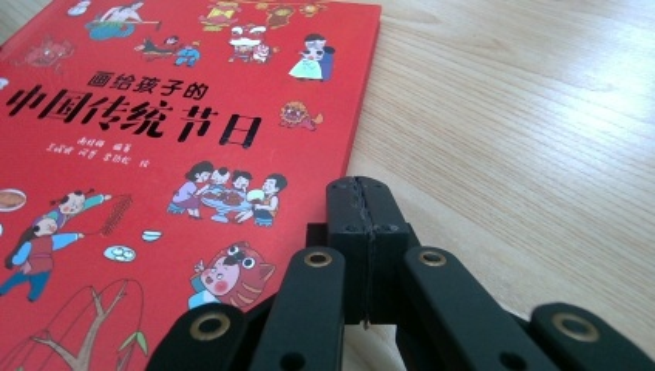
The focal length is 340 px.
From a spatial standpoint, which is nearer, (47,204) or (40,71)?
(47,204)

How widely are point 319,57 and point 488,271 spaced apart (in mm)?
106

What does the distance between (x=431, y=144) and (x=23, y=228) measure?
0.14m

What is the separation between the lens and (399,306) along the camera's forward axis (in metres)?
0.07

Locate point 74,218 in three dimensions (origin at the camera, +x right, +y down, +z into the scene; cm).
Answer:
(-8.1, 1.1, 10.7)

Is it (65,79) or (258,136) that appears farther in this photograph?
(65,79)

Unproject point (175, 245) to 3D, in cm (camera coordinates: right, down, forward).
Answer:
(-4.5, 1.8, 10.0)

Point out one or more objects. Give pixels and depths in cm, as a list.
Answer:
- red cover (155, 155): 11.9 cm

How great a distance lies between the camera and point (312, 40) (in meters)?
0.15

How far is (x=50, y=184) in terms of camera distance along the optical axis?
11.4 centimetres

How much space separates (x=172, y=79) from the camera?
0.464 feet

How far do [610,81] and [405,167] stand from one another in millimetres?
102

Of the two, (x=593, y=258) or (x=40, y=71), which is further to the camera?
(x=40, y=71)

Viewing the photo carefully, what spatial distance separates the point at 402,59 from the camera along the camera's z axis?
0.518 feet

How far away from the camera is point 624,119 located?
13.1 cm

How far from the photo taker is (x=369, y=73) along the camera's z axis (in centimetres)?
15.2

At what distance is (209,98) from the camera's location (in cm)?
13.4

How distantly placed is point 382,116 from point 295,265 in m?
0.09
